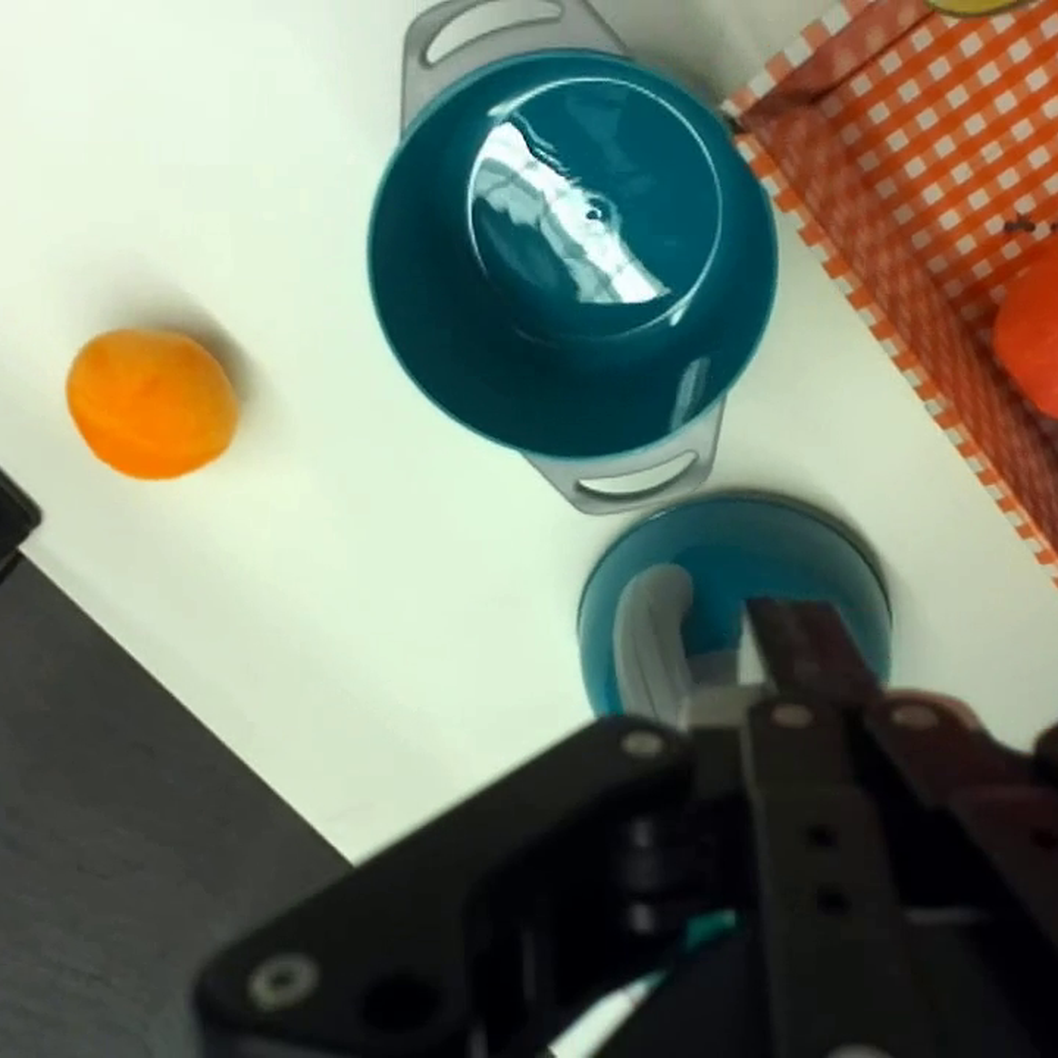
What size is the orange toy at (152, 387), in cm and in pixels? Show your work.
Actual span ≈ 5.3 cm
Edge pixels: (152, 329), (152, 481)
Apparent span = 481 − 329 = 152 px
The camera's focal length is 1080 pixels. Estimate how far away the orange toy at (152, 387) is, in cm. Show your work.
Distance = focal length × actual span / apparent span = 1080 × 5.3 / 152 = 37.7 cm
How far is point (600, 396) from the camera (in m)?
0.356
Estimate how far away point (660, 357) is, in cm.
36.1
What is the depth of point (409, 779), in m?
0.496
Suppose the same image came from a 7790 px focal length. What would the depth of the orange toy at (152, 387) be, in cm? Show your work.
Distance = focal length × actual span / apparent span = 7790 × 5.3 / 152 = 271.6 cm
